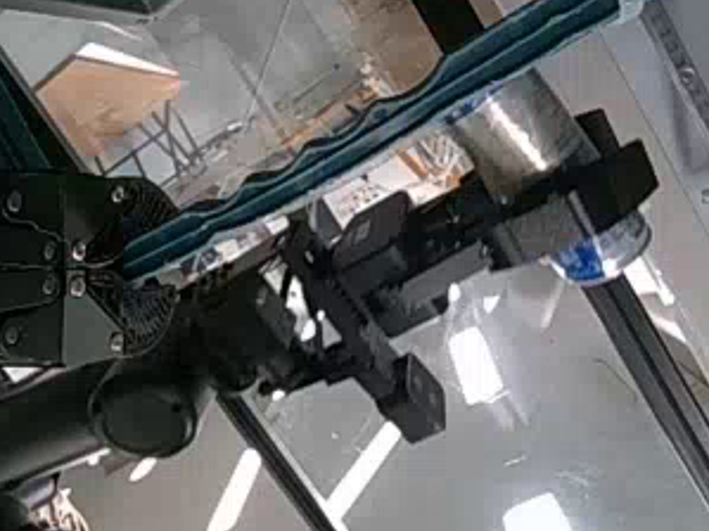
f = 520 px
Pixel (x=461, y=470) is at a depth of 66 centimeters.
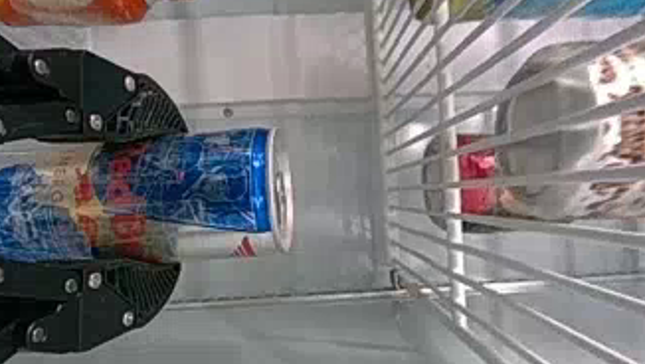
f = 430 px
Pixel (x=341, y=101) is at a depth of 42 centimeters.
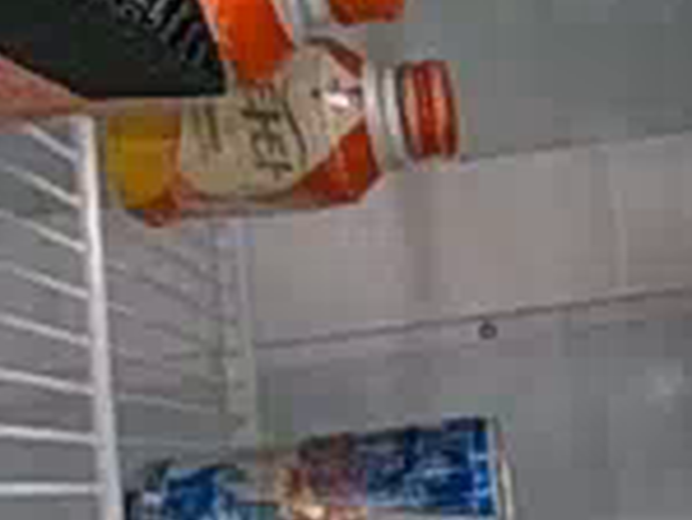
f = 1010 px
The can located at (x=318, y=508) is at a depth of 35 centimeters.
